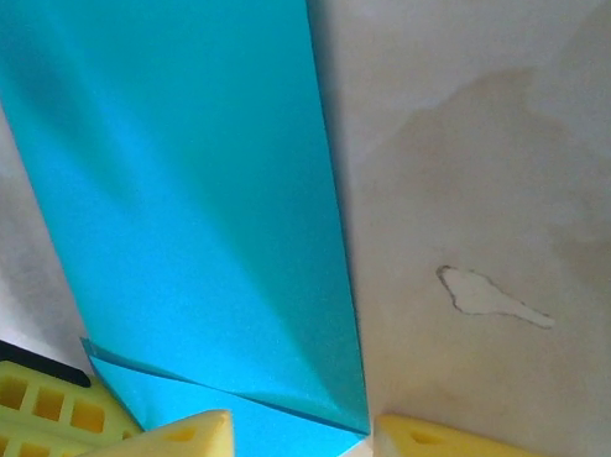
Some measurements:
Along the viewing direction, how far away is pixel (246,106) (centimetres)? 8.7 centimetres
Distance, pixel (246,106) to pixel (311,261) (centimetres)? 3.0 centimetres
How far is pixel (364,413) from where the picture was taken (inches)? 3.6 inches
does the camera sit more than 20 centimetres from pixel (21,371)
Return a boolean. False
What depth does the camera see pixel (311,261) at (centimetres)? 8.8 centimetres
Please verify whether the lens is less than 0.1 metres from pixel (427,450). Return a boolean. True
